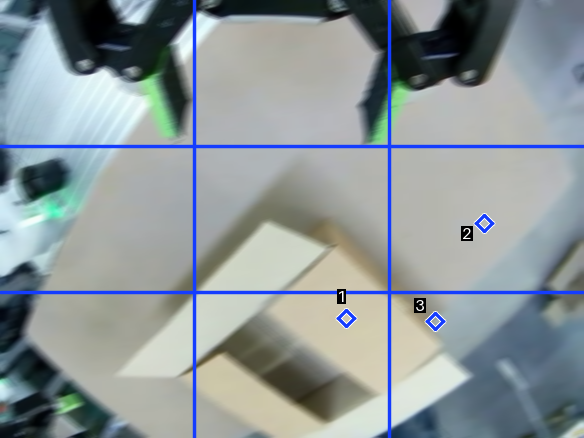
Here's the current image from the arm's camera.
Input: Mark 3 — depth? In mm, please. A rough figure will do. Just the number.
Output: 1569
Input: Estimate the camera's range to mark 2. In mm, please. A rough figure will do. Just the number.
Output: 489
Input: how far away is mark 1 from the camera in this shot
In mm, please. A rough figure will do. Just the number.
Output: 430
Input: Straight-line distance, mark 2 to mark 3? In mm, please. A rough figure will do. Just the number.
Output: 1289
